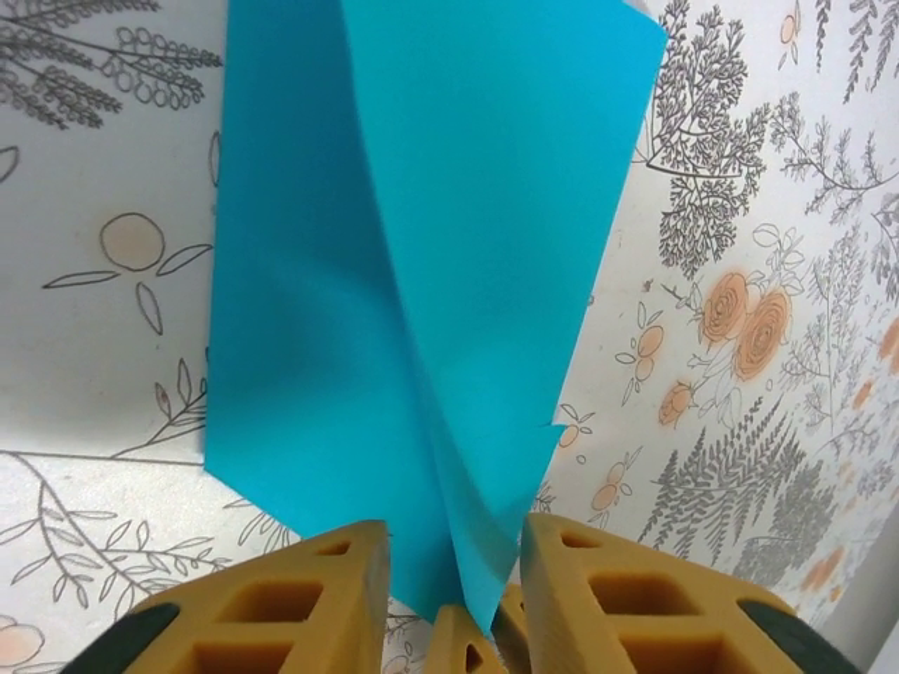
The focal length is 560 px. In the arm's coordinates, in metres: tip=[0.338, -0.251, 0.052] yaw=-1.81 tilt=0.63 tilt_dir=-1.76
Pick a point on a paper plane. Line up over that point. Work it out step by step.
Paper plane: at (422, 212)
Going straight down, the gripper lands at: (358, 447)
Error right in the picture ≈ 0.018 m
Error up in the picture ≈ 0.049 m
Picture right, in the arm's axes = (cos(yaw), sin(yaw)) = (cos(-1.81), sin(-1.81)) = (-0.237, -0.972)
Picture up, in the arm's axes = (-sin(yaw), cos(yaw)) = (0.972, -0.237)
Move = error right × picture right + error up × picture up = 0.018 × (-0.237, -0.972) + 0.049 × (0.972, -0.237) = (0.043, -0.029) m
Target = tip + move = (0.338, -0.251) + (0.043, -0.029) = (0.381, -0.280) m
Length of the move = √(0.043² + (-0.029)²) = 0.052 m
Lined up already (within 0.02 m)? 0.052 ≥ 0.02, so no
